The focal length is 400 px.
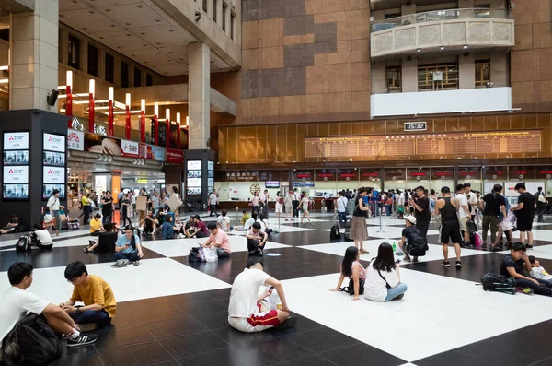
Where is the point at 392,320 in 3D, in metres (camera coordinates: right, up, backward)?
(1.50, -1.76, -5.12)

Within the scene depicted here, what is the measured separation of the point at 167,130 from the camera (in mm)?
30109

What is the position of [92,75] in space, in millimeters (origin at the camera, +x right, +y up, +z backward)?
(-13778, 8080, -29906)

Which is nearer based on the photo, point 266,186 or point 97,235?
point 97,235

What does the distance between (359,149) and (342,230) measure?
16.5 meters

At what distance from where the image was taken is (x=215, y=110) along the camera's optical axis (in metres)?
31.4

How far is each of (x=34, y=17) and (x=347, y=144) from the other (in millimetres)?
22202

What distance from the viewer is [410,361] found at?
3877 millimetres

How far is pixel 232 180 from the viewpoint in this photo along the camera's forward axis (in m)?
33.2

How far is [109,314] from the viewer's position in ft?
16.2

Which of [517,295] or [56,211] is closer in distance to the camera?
[517,295]

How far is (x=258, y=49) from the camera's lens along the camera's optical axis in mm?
33219

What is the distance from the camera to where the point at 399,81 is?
31203 mm

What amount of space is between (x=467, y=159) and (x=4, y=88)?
93.6 ft

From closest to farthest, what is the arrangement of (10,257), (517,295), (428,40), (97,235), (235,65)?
(517,295)
(10,257)
(97,235)
(428,40)
(235,65)

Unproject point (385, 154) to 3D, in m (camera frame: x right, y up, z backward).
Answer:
(8.46, 2.20, -30.67)

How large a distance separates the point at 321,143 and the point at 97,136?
1668cm

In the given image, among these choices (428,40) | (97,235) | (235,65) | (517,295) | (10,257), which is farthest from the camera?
(235,65)

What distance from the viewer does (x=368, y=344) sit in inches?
171

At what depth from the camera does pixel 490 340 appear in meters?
4.42

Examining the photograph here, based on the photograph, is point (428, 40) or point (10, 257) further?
point (428, 40)

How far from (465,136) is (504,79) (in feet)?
16.7

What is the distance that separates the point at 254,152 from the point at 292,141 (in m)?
3.28
